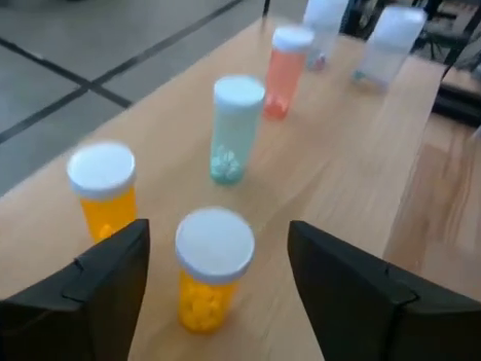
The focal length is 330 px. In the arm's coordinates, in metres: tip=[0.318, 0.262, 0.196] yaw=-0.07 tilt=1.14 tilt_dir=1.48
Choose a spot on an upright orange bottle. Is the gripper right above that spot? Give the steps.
Upright orange bottle: pixel (210, 267)
Spot straight below the gripper: (225, 242)
Gap right in the picture ≈ -0.005 m
Gap up in the picture ≈ -0.009 m
Picture right, in the arm's axes = (cos(yaw), sin(yaw)) = (cos(-0.07), sin(-0.07)) = (0.998, -0.070)
Picture up, in the arm's axes = (-sin(yaw), cos(yaw)) = (0.070, 0.998)
Move = gap right × picture right + gap up × picture up = -0.005 × (0.998, -0.070) + (-0.009) × (0.070, 0.998) = (-0.006, -0.009) m
New position = tip + move = (0.318, 0.262) + (-0.006, -0.009) = (0.312, 0.253) m
Distance to move = √((-0.006)² + (-0.009)²) = 0.011 m
Lined up (within 0.02 m)? 0.011 < 0.02, so yes
